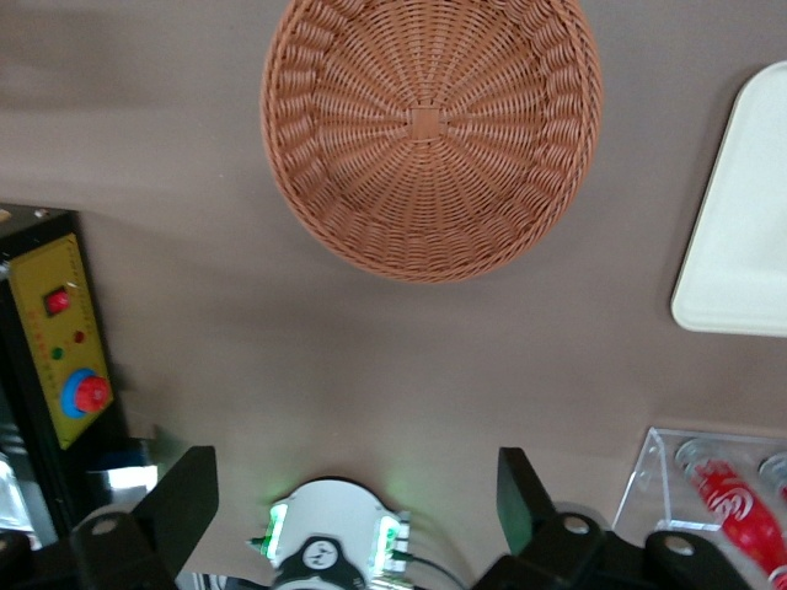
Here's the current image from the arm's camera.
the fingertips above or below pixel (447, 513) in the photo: Above.
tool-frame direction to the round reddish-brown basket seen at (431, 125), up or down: Up.
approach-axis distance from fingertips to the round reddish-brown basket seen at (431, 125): 32.0 centimeters.
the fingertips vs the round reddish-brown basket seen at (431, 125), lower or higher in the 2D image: Lower.
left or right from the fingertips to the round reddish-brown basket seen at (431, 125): Right.
